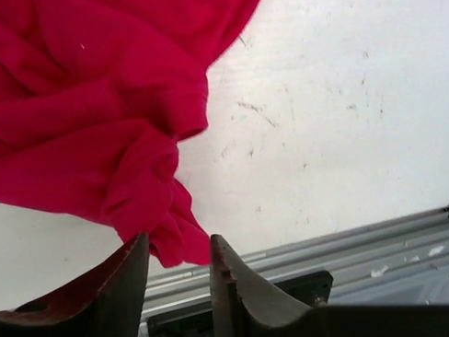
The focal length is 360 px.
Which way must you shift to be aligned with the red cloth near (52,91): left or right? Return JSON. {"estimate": "left"}
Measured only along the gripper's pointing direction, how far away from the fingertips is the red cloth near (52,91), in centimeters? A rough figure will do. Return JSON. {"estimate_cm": 7}
